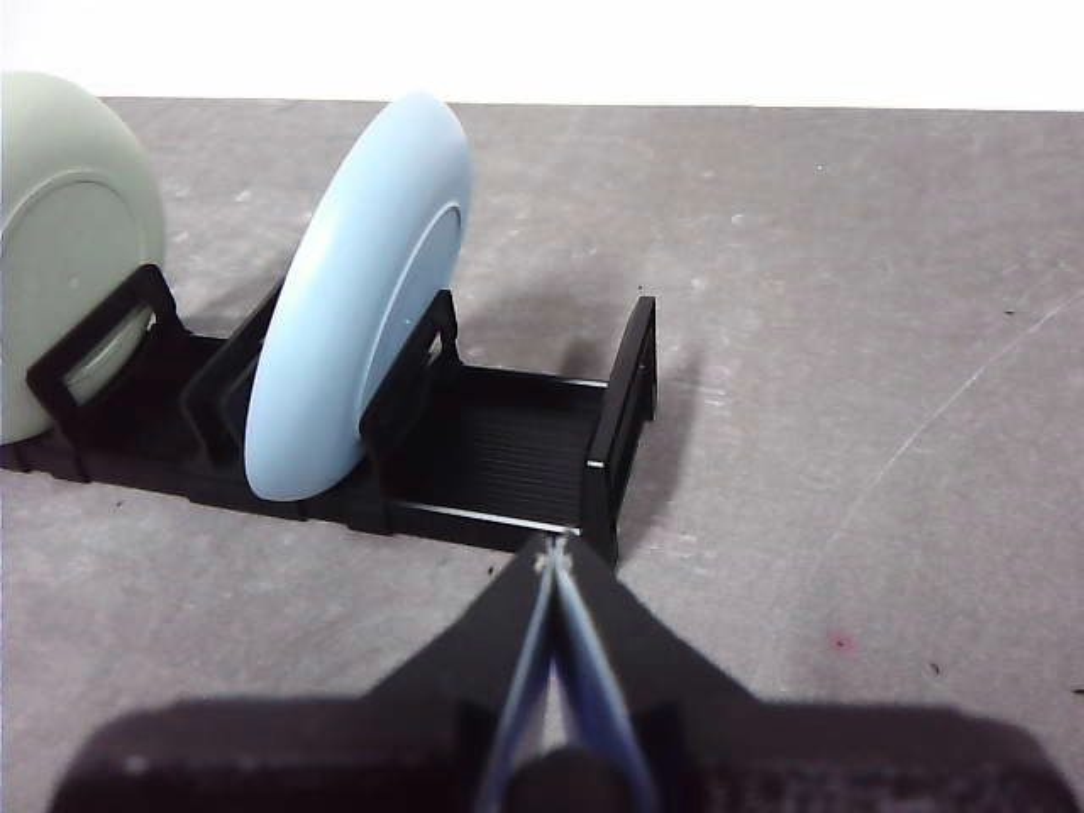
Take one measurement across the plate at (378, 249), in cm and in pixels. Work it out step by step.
Real size ~ 18.0 cm
Edges: (258, 495), (450, 112)
Apparent size = sqrt((450 - 258)**2 + (495 - 112)**2) = 428 px
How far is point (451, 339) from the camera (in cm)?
43.2
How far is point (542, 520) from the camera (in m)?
0.380
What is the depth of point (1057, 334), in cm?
44.8
